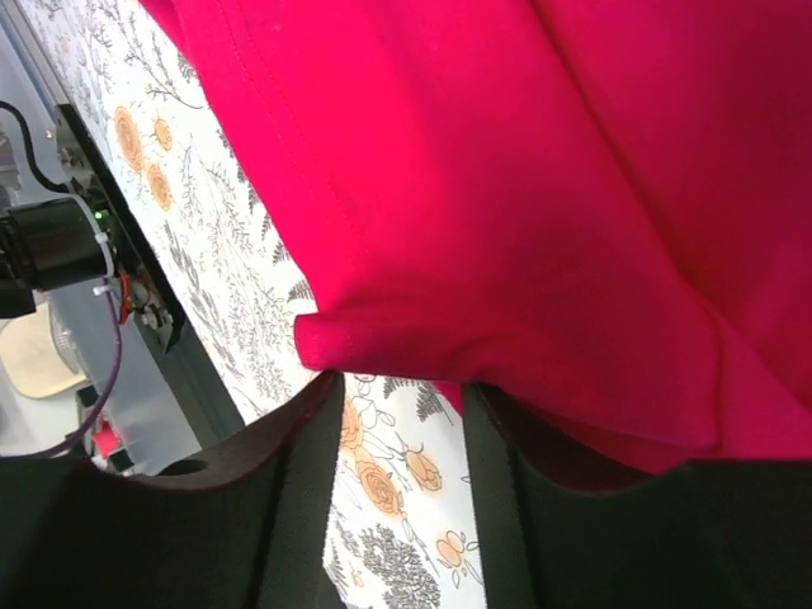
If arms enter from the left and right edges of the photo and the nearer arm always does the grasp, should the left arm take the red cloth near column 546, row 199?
No.
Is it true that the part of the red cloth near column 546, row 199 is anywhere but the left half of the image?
Yes.
